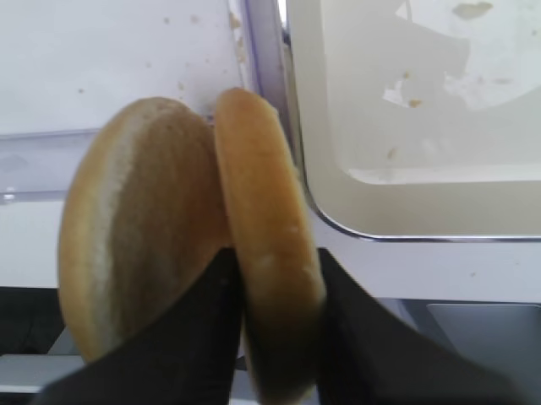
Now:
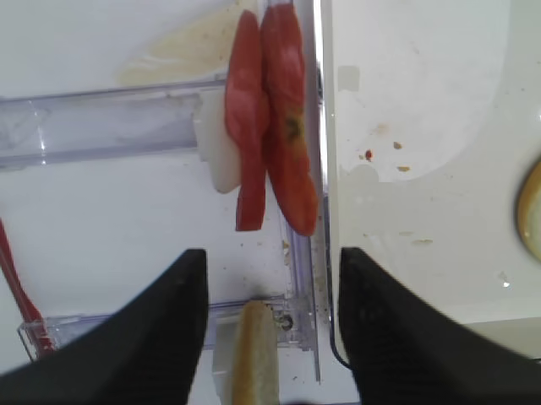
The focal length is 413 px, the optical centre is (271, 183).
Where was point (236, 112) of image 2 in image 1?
out of view
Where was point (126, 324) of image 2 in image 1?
on the gripper
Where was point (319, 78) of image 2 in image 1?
out of view
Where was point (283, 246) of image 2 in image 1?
[233, 23]
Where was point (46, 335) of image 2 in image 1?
out of view
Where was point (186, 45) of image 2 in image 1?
out of view
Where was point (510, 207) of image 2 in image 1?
out of view
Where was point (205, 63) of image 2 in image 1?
out of view
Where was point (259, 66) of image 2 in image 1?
out of view
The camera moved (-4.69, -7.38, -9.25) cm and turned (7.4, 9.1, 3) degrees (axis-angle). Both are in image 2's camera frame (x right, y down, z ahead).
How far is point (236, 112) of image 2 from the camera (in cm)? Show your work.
Match in image 1: out of view, so can't triangulate
Depth by eye ~ 15.5 cm
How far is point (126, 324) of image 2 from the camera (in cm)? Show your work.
Match in image 1: it moves with the camera, so can't triangulate
Depth by eye ~ 7.7 cm
